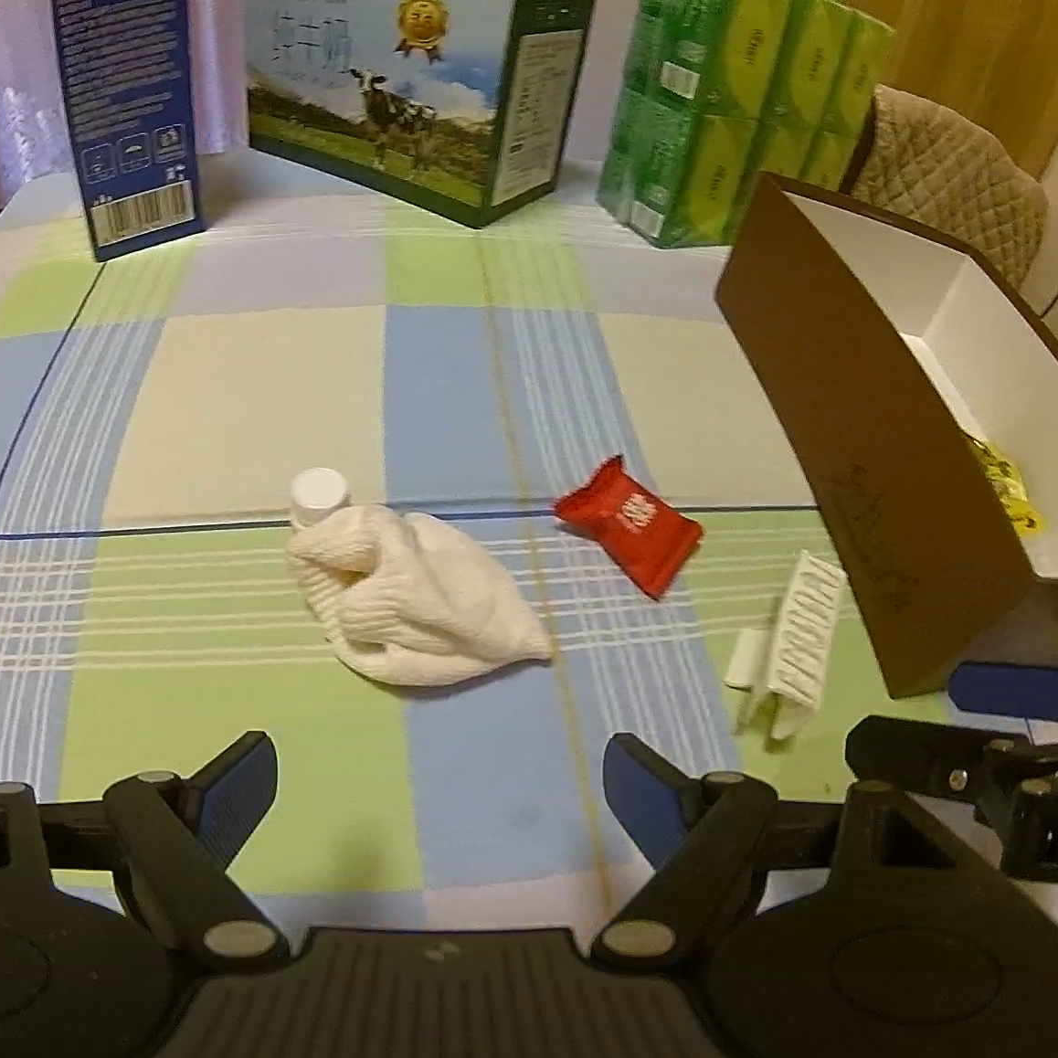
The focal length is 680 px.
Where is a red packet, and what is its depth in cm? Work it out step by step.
Location: (649, 538)
Edges: (586, 484), (680, 565)
Apparent size = √((680 - 586)² + (565 - 484)²) = 124 px
Physical size ≈ 6.2 cm
Distance from the camera = focal length × physical size / apparent size = 680 × 6.2 / 124 = 34.0 cm
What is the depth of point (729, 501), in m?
0.364
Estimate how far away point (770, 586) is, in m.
0.335
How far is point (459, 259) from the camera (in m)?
0.465
